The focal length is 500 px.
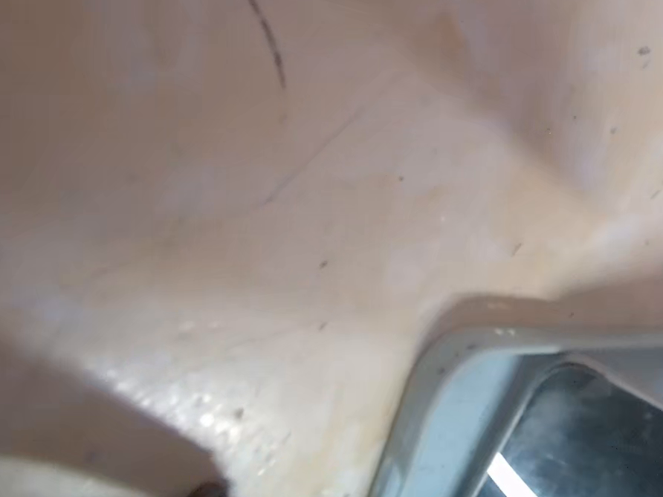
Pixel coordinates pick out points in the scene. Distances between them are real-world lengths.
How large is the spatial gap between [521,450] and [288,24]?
4.24 inches

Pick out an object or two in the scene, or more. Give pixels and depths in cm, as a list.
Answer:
- pale blue-grey phone case [423,458]: 11.9 cm

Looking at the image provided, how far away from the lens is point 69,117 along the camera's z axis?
0.243 feet

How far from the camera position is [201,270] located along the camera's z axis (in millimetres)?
88

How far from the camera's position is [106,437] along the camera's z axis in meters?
0.09

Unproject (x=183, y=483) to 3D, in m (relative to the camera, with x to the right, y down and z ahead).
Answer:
(-0.024, 0.039, 0.103)

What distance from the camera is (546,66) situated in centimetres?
9.7

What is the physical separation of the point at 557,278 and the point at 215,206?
0.09 meters

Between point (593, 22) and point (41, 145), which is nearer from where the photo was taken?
point (41, 145)

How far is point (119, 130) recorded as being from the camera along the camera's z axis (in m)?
0.08

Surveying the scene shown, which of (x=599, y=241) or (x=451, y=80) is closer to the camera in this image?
(x=451, y=80)

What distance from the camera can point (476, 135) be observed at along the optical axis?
0.319 feet

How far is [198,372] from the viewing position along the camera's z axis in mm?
95

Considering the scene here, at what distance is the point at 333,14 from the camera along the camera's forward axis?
7.9cm

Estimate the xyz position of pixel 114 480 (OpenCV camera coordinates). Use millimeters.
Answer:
(-33, 35, 97)

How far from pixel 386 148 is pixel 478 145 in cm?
2.1

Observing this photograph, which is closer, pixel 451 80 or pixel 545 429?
pixel 451 80

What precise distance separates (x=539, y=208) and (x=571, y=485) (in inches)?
2.69
